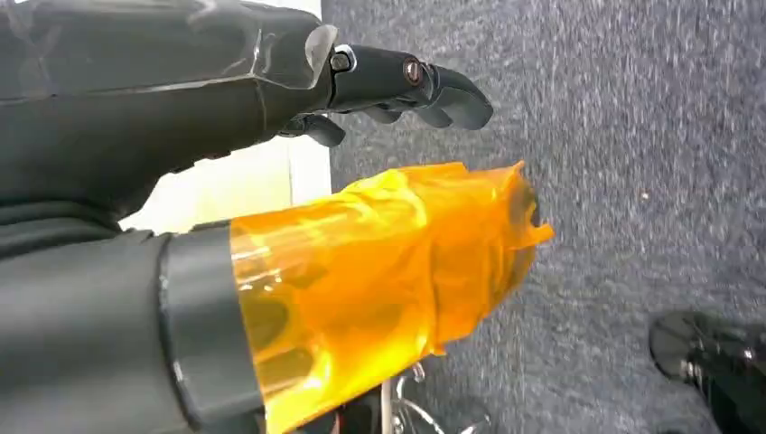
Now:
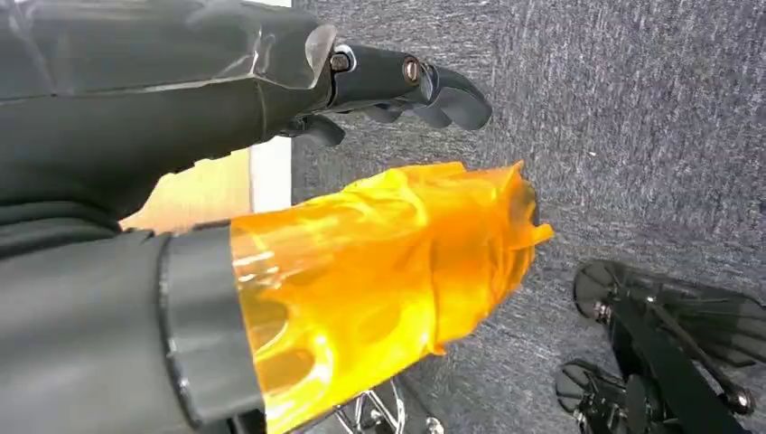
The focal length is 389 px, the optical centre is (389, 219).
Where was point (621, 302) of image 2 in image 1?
[712, 359]
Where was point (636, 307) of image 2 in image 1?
[732, 366]
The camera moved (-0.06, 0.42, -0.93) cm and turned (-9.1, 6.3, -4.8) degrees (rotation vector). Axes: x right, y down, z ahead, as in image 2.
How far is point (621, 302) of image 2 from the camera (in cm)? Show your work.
Match in image 1: (712, 359)
Lens distortion: small
Without the rotation = (712, 359) rotated by (9.1, -6.3, 4.8) degrees = (625, 306)
Disparity in x = 625 - 621 = 4 px, too small to triangulate
Depth by eye ~ 47.6 cm
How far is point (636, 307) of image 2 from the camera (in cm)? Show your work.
Match in image 1: (732, 366)
Lens distortion: small
Without the rotation = (732, 366) rotated by (9.1, -6.3, 4.8) degrees = (640, 313)
Disparity in y = 313 - 307 = 6 px, too small to triangulate
Depth by eye ~ 46.0 cm
